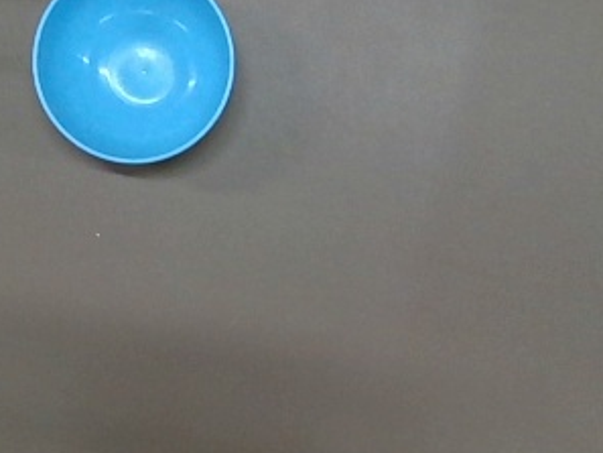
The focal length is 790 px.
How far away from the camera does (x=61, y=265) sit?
573 millimetres

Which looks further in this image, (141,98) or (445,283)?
(445,283)

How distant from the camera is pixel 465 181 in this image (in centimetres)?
58.9

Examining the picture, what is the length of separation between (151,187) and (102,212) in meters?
0.040

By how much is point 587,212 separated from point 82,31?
1.276 ft

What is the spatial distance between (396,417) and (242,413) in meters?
0.116

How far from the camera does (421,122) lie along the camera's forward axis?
22.97 inches

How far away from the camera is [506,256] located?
1.951ft

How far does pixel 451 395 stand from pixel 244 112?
262 mm

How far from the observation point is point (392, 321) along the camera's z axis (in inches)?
23.33

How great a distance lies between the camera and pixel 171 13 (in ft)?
1.779

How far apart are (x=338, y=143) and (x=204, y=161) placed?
0.325 ft

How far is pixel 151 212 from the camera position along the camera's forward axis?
575 millimetres

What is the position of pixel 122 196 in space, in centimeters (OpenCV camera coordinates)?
(-13.2, -2.2, 57.2)

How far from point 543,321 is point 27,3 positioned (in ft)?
1.467

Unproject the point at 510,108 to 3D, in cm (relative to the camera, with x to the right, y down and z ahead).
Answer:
(15.3, -8.7, 58.7)

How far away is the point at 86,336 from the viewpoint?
1.897ft

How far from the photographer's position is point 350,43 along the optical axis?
57.6cm

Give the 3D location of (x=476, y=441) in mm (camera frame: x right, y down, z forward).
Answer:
(131, 162, 604)

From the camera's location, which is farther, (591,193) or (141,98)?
(591,193)
